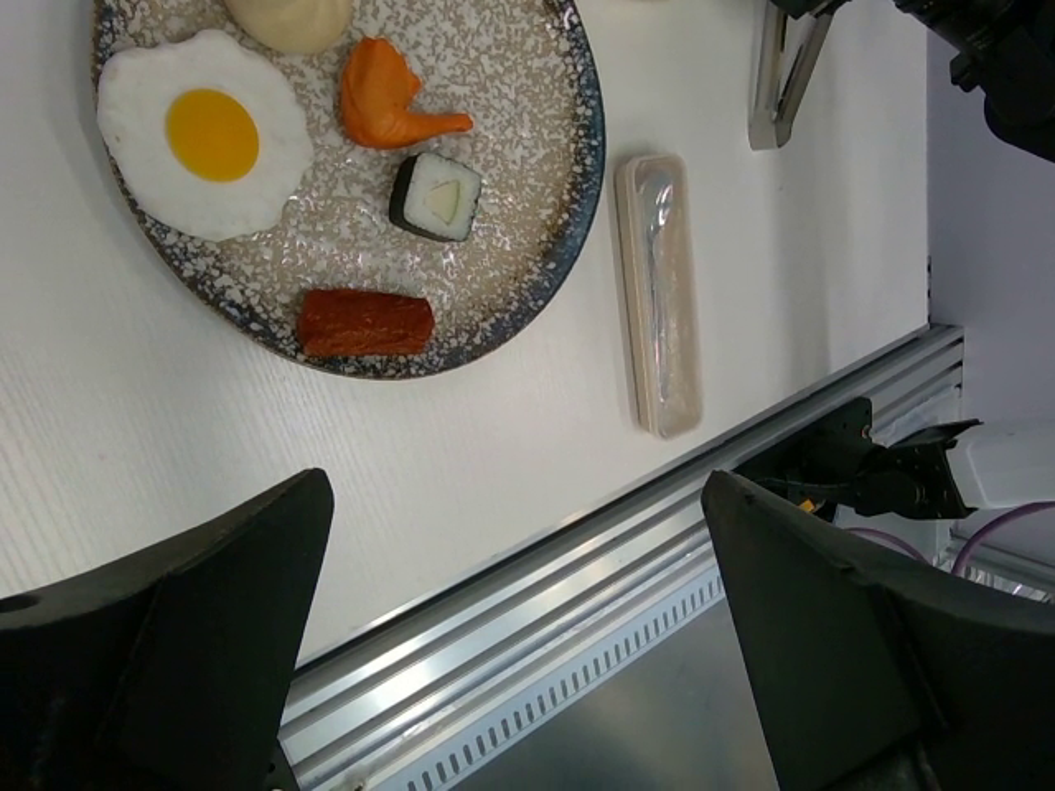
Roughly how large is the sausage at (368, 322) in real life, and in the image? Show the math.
True size ≈ 7.1 cm
Endpoints: (299, 322), (434, 322)
Size in pixels = 434 − 299 = 135 px
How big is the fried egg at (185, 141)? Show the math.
True size ≈ 8.9 cm
Endpoints: (115, 160), (303, 112)
Size in pixels = √((303 − 115)² + (160 − 112)²) = 194 px
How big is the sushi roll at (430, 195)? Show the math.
True size ≈ 4.5 cm
Endpoints: (394, 186), (475, 208)
Size in pixels = √((475 − 394)² + (208 − 186)²) = 84 px
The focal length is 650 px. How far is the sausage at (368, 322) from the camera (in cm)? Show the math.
Distance = focal length × true size / size in pixels = 650 × 7.1 / 135 = 34.2 cm
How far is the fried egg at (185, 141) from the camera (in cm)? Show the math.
Distance = focal length × true size / size in pixels = 650 × 8.9 / 194 = 29.8 cm
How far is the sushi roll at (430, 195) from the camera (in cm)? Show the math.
Distance = focal length × true size / size in pixels = 650 × 4.5 / 84 = 34.8 cm
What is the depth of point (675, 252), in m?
0.459
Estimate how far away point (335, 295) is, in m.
0.334
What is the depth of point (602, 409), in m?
0.471
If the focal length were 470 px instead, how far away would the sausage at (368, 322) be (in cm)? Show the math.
Distance = focal length × true size / size in pixels = 470 × 7.1 / 135 = 24.7 cm
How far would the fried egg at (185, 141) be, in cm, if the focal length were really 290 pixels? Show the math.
Distance = focal length × true size / size in pixels = 290 × 8.9 / 194 = 13.3 cm
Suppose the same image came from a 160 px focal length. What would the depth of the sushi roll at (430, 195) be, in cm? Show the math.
Distance = focal length × true size / size in pixels = 160 × 4.5 / 84 = 8.6 cm
